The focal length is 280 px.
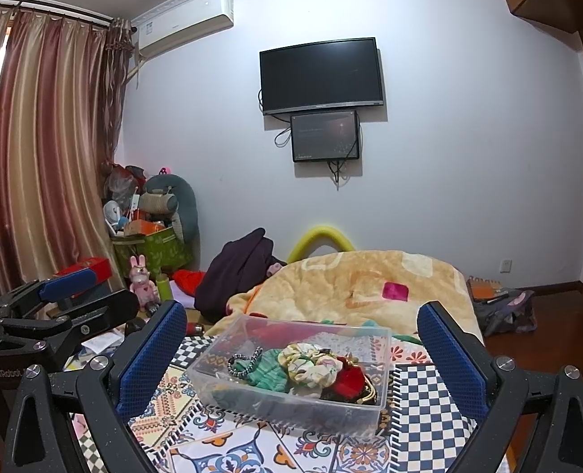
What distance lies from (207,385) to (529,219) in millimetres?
1993

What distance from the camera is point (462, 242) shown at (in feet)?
4.984

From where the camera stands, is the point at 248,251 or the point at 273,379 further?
the point at 248,251

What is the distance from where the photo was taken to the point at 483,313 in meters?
1.198

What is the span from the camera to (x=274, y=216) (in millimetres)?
1806

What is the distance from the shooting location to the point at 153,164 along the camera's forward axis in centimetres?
195.4

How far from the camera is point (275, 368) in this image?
34.5cm

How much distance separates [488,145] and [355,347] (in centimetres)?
159.7

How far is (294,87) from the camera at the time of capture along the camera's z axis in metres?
1.481

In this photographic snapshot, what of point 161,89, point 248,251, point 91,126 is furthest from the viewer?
point 161,89

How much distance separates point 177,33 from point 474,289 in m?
2.637

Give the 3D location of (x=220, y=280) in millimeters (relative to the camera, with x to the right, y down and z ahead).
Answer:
(-273, 171, 1036)

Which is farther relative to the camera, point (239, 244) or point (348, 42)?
point (348, 42)

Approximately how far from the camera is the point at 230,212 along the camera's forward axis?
1881 mm

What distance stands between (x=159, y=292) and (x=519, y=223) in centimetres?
211.6

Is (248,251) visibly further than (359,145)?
No

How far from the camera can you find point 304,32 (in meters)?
1.423

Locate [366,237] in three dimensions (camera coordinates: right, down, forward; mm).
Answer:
(465, 10, 1685)

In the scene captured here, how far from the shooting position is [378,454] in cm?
24.1

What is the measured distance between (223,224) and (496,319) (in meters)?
1.841

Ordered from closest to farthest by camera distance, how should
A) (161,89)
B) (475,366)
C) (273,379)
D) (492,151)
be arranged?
1. (475,366)
2. (273,379)
3. (492,151)
4. (161,89)

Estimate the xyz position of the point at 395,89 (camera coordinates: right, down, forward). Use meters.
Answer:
(0.611, -0.867, 1.391)

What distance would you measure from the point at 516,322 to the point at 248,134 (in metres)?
2.017
